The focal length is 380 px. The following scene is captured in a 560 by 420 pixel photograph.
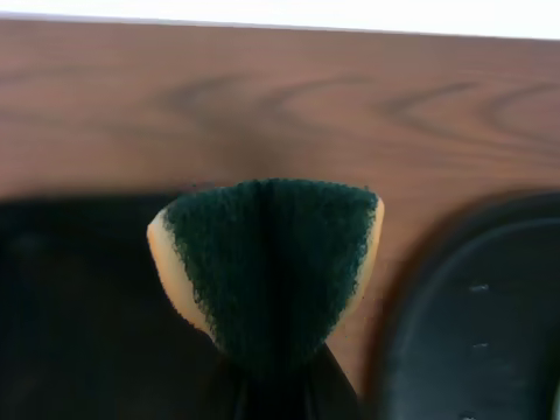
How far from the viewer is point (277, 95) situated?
343mm

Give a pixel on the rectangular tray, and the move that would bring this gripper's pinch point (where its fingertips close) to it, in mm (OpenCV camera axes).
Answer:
[26,305], offset (-167, 30, 152)

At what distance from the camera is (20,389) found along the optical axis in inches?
8.94

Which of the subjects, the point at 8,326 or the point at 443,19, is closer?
the point at 8,326

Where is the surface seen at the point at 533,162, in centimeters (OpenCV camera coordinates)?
(22.8, -4.2, 34.2)

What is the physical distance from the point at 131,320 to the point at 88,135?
0.513 ft

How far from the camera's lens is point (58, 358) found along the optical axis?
0.775 feet

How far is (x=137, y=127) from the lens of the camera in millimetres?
313

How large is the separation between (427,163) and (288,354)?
29.3cm

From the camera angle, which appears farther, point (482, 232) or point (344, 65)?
point (344, 65)

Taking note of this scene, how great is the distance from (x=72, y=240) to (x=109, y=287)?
0.148 ft

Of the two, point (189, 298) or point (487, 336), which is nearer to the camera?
point (189, 298)

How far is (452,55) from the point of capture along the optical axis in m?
0.389

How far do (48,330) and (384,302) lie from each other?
0.229 meters

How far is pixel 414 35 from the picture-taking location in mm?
395

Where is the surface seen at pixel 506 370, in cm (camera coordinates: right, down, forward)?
(15.5, 11.0, 25.8)

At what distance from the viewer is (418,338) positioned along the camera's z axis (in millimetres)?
256

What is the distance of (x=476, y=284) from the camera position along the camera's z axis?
280mm
